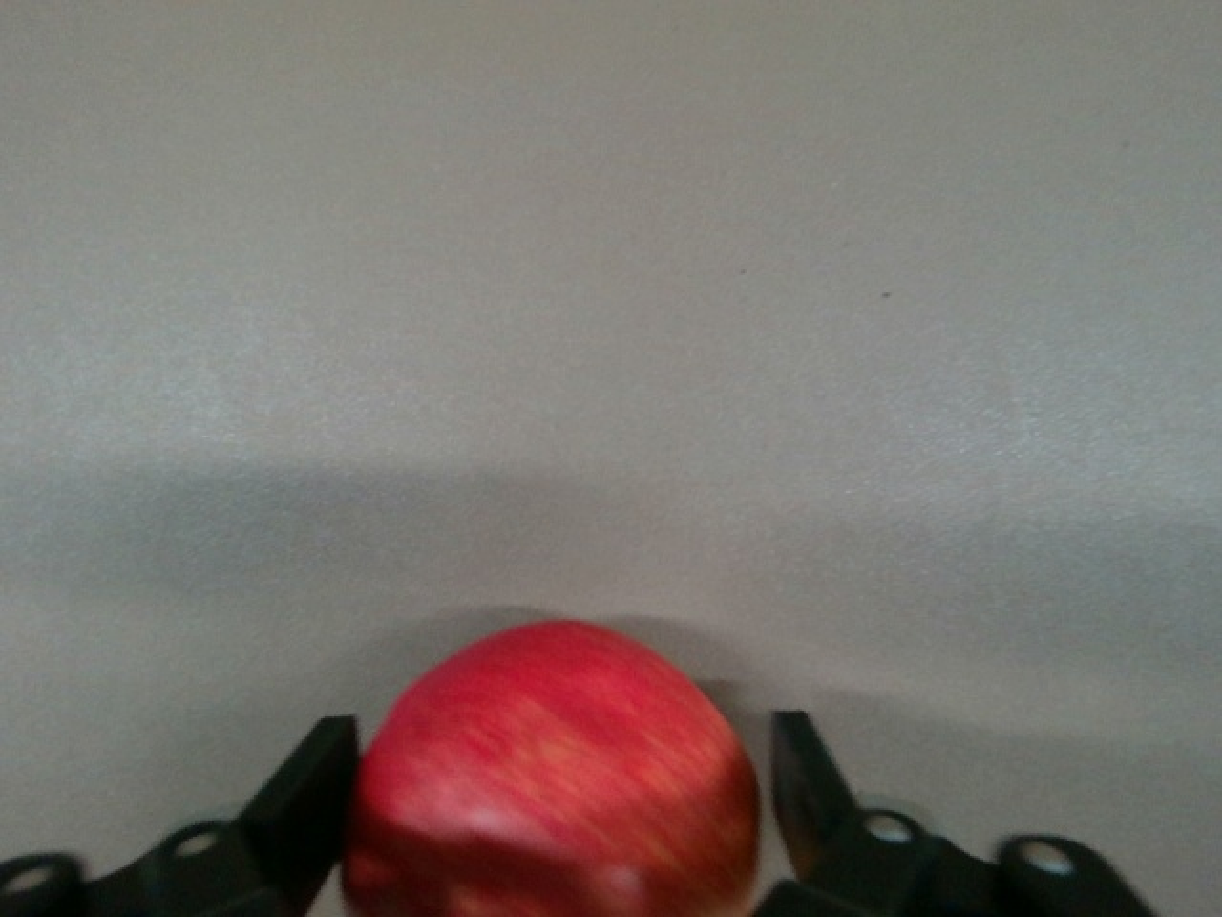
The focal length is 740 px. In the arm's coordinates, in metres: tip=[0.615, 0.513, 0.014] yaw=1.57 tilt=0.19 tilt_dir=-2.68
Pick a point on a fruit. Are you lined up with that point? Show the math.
Fruit: at (554, 774)
Spot straight below the gripper: (566, 730)
Gap right in the image: about 0.005 m
Gap up in the image: about 0.007 m (as if seen from straight overhead; perspective puts the point's pixel below the landing spot)
Image right, in the arm's axes = (cos(yaw), sin(yaw)) = (cos(1.57), sin(1.57)) = (0.001, 1.000)
Image up, in the arm's axes = (-sin(yaw), cos(yaw)) = (-1.000, 0.001)
Move = gap right * image right + gap up * image up = 0.005 * (0.001, 1.000) + 0.007 * (-1.000, 0.001) = (-0.007, 0.005) m
New position = tip + move = (0.615, 0.513) + (-0.007, 0.005) = (0.608, 0.518) m
Length of the move = sqrt((-0.007)^2 + 0.005^2) = 0.009 m
Lined up (within 0.02 m)? 0.009 < 0.02, so yes
